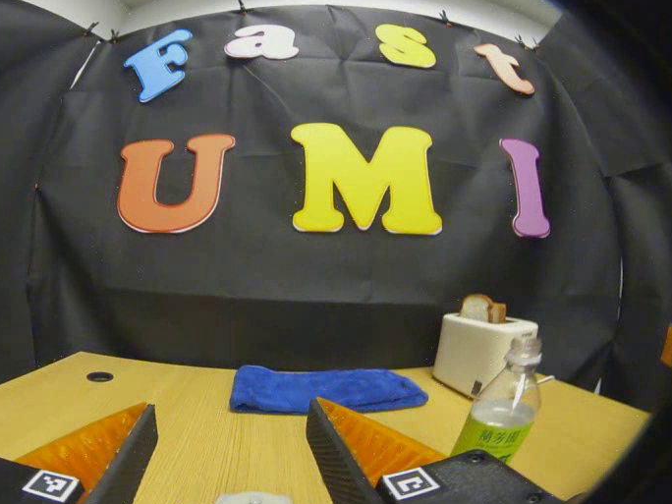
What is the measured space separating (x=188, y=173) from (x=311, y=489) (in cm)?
74.5

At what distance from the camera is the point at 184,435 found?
302 mm

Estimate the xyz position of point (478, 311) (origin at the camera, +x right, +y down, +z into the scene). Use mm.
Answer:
(288, 119, 561)

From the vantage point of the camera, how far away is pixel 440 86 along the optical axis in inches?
30.73

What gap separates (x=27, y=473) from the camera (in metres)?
0.03

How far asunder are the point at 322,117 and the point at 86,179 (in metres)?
0.65

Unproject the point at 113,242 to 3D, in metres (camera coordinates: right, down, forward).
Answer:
(-0.518, -0.037, 0.606)

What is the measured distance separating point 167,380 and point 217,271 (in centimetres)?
28.0

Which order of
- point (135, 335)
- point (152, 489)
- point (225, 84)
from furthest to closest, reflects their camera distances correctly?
point (225, 84), point (135, 335), point (152, 489)

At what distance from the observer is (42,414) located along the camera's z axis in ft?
0.75

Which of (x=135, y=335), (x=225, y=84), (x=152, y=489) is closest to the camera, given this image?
(x=152, y=489)

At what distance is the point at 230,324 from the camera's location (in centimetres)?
61.1

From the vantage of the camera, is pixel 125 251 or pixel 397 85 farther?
pixel 397 85

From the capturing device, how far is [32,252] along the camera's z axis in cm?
53.4

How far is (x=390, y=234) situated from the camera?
0.68 metres

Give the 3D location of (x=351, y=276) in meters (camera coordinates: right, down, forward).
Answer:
(0.033, 0.057, 0.657)

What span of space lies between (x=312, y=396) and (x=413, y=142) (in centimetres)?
66.8

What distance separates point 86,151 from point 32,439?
2.724ft

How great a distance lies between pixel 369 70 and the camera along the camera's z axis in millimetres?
777

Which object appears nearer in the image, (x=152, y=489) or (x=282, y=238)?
(x=152, y=489)

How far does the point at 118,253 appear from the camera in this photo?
602mm

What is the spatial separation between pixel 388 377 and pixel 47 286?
33.56 inches
